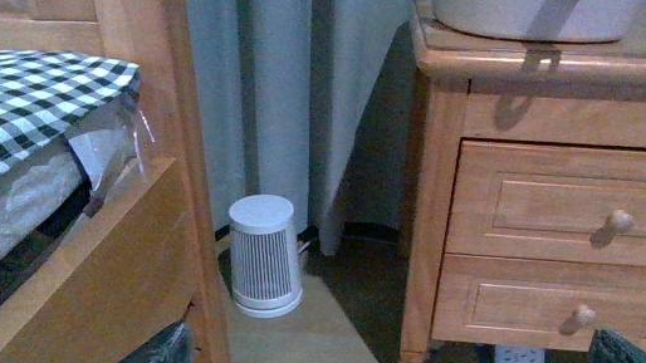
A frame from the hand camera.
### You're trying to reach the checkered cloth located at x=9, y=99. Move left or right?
left

